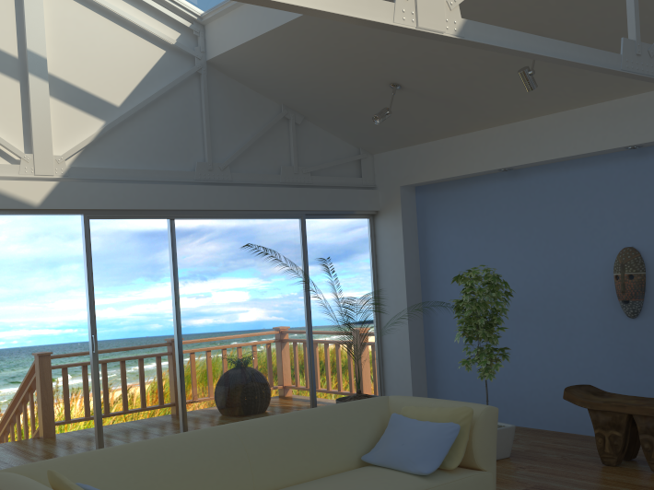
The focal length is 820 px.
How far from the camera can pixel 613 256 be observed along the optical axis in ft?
20.2

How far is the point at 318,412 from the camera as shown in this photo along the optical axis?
4.54m

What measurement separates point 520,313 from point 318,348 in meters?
1.90

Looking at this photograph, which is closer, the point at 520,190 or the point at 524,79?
the point at 524,79

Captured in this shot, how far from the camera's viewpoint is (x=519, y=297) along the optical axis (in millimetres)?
6892

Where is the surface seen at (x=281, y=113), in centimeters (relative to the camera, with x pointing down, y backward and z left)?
(-117, -737, 40)

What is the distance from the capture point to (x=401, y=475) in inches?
161

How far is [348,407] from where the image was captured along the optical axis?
15.3 feet

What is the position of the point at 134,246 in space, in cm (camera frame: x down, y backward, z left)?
(1, -646, 150)

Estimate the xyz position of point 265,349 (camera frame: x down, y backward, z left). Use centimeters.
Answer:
(92, -714, 53)

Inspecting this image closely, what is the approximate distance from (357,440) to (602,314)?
2.69 meters

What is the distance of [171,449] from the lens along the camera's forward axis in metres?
3.93

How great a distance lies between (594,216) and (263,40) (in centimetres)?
290

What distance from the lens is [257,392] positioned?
7.05 m

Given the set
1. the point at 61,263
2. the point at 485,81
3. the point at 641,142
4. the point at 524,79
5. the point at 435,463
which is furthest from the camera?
the point at 61,263

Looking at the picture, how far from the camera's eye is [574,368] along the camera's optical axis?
21.2 ft

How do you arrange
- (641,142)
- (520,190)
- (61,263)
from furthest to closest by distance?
(61,263) > (520,190) > (641,142)

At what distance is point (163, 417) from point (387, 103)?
3.15 metres

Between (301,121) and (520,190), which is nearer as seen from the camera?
(520,190)

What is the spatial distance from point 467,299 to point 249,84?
284 centimetres

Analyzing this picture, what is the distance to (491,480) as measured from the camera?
4.21m

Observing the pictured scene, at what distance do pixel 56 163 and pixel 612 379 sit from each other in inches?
177

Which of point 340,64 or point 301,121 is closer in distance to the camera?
point 340,64
